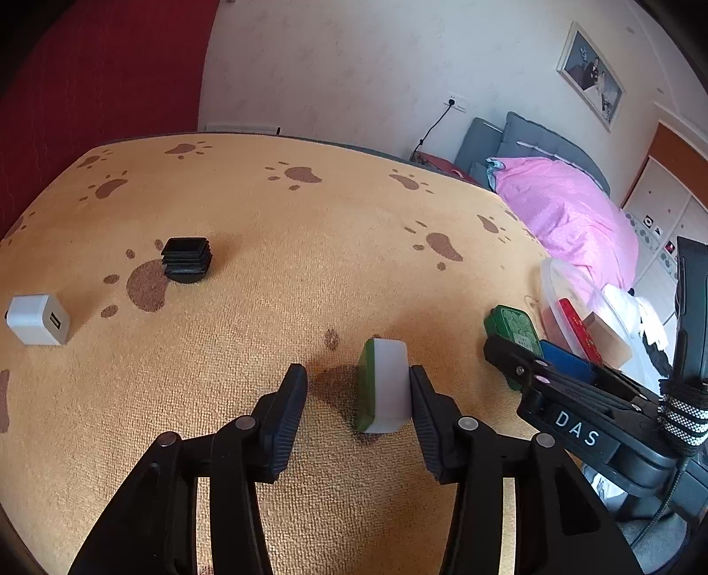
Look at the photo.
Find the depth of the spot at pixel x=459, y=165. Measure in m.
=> 1.501 m.
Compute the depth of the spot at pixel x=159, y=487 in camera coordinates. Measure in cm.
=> 4.3 cm.
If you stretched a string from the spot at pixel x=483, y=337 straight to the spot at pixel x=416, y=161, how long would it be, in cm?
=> 144.9 cm.
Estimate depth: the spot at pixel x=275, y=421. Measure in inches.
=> 3.1 in.
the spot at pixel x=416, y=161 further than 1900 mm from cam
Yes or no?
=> No.
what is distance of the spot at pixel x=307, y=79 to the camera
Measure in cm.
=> 102.8 cm.
